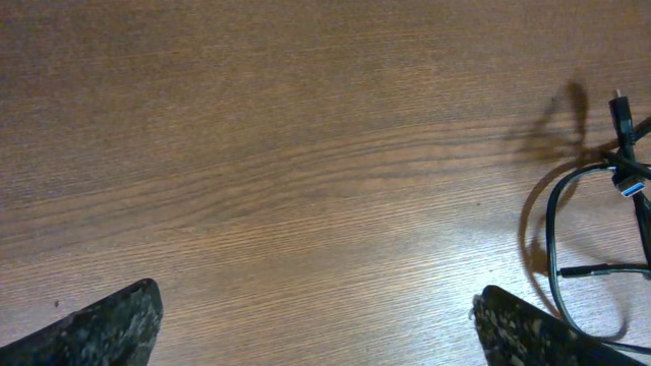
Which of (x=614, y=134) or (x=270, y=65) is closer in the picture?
(x=270, y=65)

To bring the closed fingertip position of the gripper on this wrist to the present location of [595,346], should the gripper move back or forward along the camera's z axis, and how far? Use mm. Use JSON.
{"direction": "back", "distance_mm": 32}

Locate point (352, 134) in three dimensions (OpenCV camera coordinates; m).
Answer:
(0.019, -0.035, 0.240)

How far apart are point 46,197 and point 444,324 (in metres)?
0.289

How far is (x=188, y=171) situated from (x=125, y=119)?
52mm

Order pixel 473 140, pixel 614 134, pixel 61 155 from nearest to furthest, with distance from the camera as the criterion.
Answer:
1. pixel 61 155
2. pixel 473 140
3. pixel 614 134

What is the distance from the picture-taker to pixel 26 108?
0.672 ft

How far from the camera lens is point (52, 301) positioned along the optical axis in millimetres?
207

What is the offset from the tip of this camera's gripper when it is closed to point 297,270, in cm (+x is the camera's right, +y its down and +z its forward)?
(-1.9, 2.8, 13.8)

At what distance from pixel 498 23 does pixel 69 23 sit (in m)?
0.306

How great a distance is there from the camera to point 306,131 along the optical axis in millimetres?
234

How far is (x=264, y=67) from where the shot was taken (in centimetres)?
23.0

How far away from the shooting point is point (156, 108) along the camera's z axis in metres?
0.218

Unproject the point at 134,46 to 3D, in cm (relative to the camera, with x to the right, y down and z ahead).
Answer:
(-12.6, -9.0, 21.5)

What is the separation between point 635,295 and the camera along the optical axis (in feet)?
0.926

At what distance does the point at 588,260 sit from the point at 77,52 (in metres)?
0.413

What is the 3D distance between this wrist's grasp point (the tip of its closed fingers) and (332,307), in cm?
15.3

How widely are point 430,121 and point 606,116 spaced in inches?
6.32

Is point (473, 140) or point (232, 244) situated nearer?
point (232, 244)

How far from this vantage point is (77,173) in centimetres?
21.0

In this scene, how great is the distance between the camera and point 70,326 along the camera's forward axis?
65 mm

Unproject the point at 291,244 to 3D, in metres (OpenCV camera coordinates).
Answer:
(-0.024, 0.043, 0.233)

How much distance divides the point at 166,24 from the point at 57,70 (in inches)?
2.89

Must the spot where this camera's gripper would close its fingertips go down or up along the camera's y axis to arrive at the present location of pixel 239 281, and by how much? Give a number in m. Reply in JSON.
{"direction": "down", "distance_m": 0.033}

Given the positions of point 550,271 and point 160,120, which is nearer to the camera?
point 160,120

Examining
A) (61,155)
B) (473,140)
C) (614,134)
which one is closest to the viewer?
(61,155)

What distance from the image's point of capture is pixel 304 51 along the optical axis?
23.4cm
